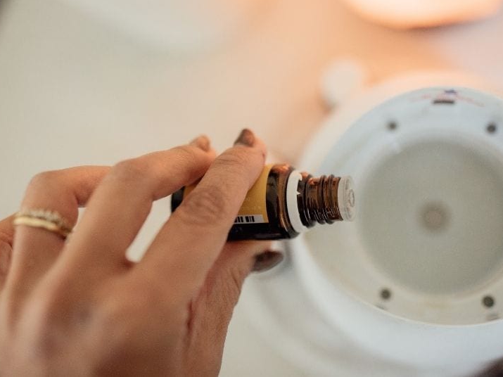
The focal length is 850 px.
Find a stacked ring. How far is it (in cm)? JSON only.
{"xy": [43, 221], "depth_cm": 27.3}
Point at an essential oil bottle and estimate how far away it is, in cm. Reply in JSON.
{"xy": [288, 203], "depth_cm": 28.9}
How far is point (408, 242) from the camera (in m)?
0.35
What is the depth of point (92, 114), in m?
0.42
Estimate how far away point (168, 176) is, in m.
0.28
